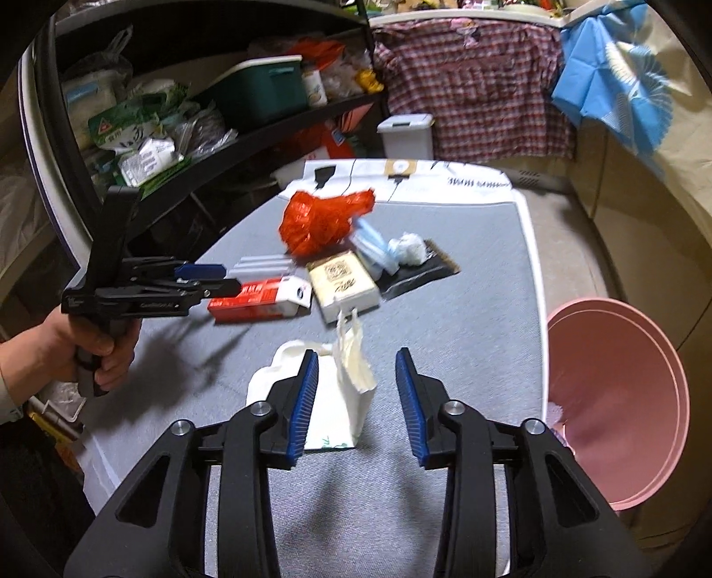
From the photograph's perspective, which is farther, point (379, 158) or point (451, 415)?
point (379, 158)

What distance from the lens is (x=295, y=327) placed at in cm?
25.9

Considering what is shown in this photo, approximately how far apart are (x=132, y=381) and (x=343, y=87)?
106.4cm

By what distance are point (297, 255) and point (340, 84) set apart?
0.838 metres

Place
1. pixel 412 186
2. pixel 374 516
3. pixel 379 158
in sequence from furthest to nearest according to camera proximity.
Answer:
pixel 379 158
pixel 412 186
pixel 374 516

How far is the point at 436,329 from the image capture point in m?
0.222

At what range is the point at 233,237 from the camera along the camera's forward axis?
405mm

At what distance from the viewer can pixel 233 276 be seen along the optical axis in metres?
0.338

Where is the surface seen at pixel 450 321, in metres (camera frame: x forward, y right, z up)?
(0.224, 0.081, -0.026)

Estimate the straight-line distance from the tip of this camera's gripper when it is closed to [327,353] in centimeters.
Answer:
10.4

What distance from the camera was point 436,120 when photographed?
0.930m

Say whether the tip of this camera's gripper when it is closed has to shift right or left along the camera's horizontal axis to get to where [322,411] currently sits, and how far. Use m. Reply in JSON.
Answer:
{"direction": "left", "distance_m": 0.025}

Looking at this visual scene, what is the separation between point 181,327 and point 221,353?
0.297ft

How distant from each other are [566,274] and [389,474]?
0.774m

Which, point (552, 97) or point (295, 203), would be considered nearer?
point (295, 203)

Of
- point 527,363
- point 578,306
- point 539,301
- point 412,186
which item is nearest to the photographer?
point 527,363

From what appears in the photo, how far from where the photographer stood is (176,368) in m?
0.242

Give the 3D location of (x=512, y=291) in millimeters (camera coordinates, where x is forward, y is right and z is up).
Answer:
(225, 146, 0)

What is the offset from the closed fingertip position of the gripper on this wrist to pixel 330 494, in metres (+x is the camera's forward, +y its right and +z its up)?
(0.012, -0.018, -0.095)

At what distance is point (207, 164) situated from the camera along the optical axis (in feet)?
1.201

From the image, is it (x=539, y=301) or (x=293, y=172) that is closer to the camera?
(x=539, y=301)

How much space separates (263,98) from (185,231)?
1.117 ft

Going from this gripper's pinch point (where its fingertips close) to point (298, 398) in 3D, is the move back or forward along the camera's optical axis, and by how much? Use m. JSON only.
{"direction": "back", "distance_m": 0.043}

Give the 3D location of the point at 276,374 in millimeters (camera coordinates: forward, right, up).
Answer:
(213, -66, -69)

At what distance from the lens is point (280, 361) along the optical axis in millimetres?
219

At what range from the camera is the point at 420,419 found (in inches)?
2.93

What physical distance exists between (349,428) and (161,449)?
0.139 m
